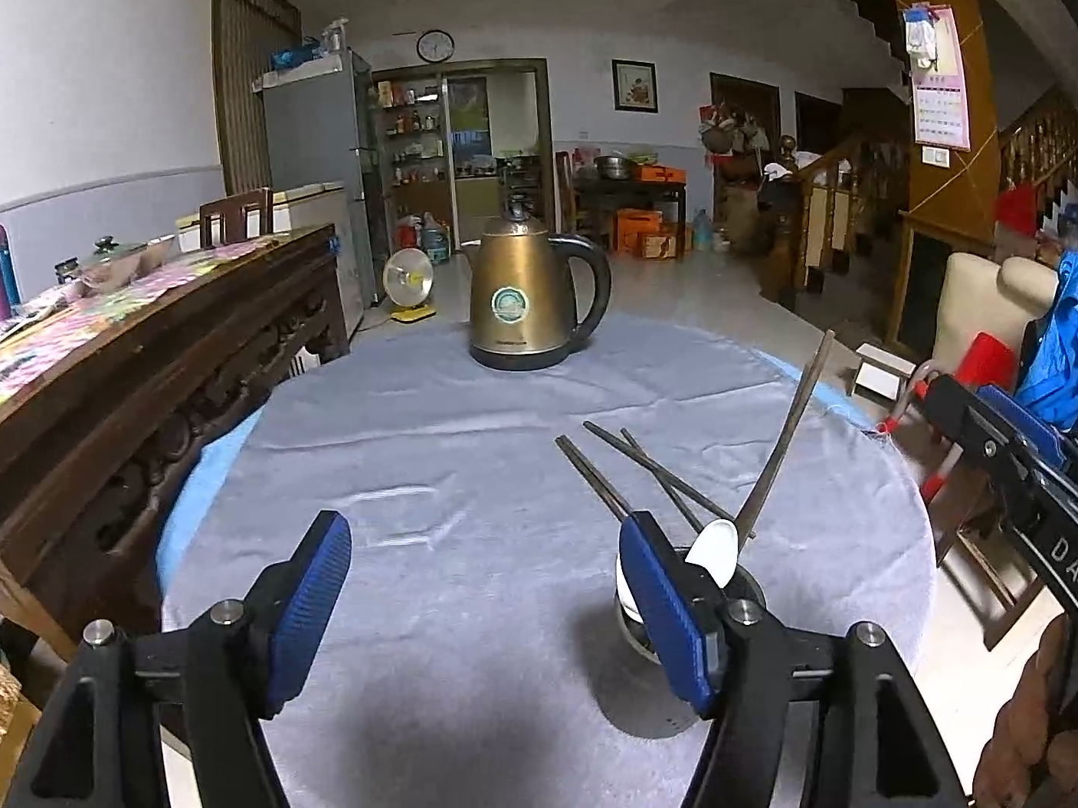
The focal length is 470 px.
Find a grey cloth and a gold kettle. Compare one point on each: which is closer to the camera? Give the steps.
Grey cloth: at (450, 729), depth ≈ 23.9 cm
Gold kettle: at (522, 293), depth ≈ 64.8 cm
Comparison: 23.9 < 64.8
Closer to the camera: grey cloth
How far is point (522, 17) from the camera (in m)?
3.521
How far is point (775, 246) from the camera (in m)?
2.833
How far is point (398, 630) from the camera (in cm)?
31.2
